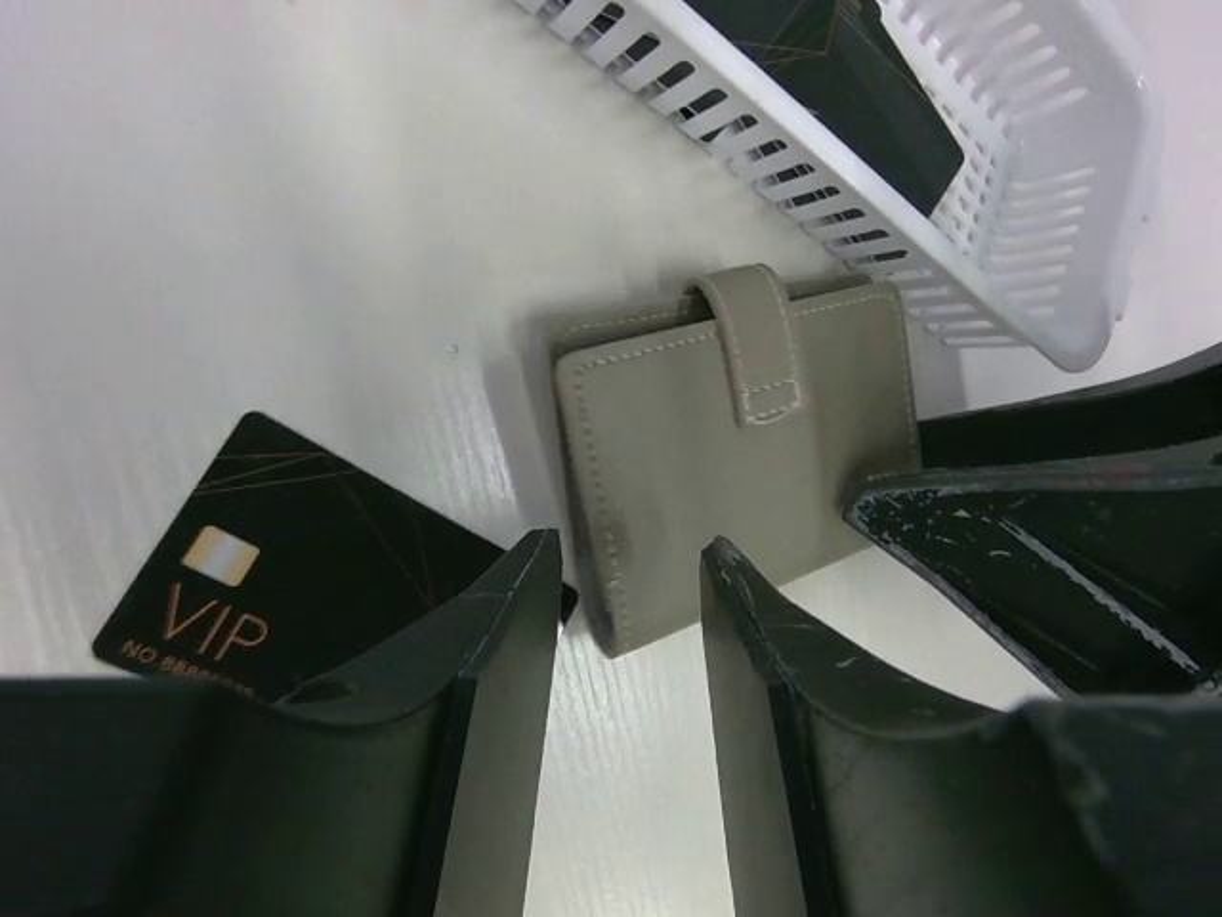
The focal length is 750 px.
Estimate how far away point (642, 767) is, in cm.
19.2
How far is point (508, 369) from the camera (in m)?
0.17
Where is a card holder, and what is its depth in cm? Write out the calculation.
Position in the image: (736, 449)
Endpoints: (706, 278), (772, 577)
Apparent span = √((772 - 706)² + (577 - 278)²) = 306 px
Actual span ≈ 7.6 cm
Distance = focal length × actual span / apparent span = 750 × 7.6 / 306 = 18.6 cm
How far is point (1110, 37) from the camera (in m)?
0.22
